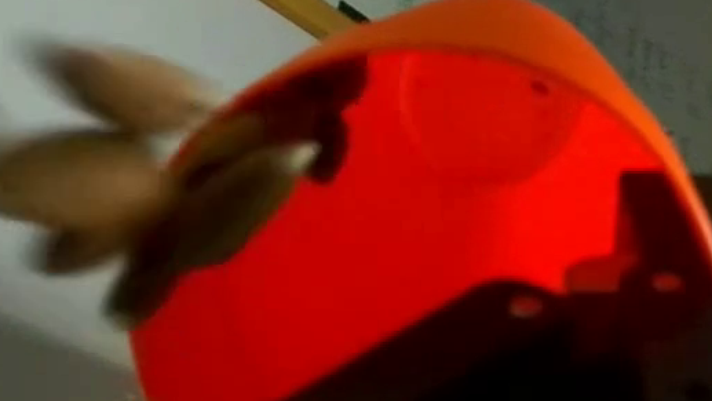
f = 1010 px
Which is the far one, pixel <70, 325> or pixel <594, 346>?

pixel <70, 325>

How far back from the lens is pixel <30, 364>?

80.3 centimetres

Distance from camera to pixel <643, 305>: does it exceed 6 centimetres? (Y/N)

Y

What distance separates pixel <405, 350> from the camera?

11.2 centimetres

